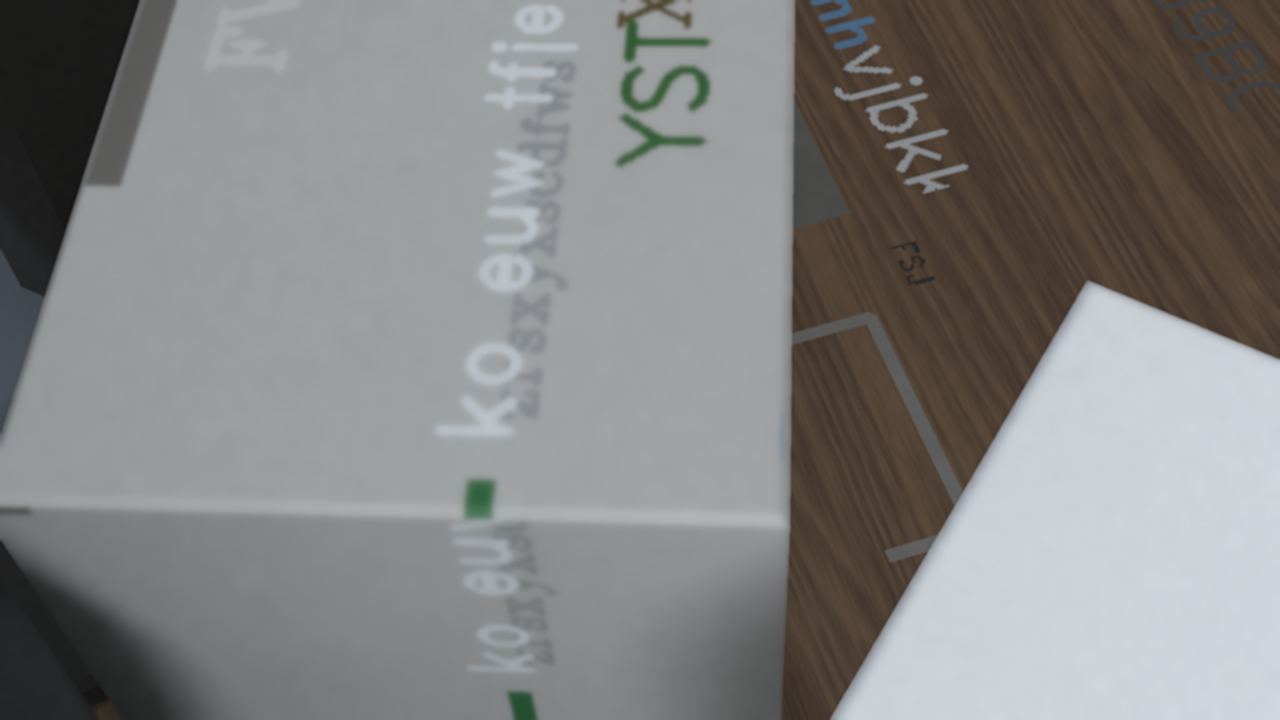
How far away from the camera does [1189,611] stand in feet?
0.386

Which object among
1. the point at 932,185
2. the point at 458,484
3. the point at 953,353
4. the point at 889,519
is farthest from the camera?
the point at 932,185

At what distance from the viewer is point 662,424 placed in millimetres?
144

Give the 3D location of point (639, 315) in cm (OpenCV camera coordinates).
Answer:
(0.0, -0.4, 15.1)

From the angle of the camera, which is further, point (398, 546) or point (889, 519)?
point (889, 519)

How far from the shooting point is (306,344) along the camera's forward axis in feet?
0.495

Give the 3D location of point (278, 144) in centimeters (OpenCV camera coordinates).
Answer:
(-3.4, -2.0, 16.5)

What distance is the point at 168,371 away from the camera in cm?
15.0

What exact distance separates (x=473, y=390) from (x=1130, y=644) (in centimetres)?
5.8

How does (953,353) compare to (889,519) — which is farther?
(953,353)

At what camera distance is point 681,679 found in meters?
0.163

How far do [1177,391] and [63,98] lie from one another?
27.3cm

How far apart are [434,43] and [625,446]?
0.051 meters

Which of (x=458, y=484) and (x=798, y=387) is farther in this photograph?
(x=798, y=387)

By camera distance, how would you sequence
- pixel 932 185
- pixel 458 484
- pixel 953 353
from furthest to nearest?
pixel 932 185 > pixel 953 353 > pixel 458 484

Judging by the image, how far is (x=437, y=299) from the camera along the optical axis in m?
0.153

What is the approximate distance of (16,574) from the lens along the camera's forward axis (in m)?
0.353

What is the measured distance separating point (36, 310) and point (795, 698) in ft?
0.618

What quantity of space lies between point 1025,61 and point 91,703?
0.264 metres

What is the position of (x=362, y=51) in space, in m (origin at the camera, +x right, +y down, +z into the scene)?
(-0.027, -0.030, 0.171)

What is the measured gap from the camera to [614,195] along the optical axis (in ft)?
0.522

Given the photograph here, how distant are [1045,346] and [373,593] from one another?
26.0cm

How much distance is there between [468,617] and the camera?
155mm
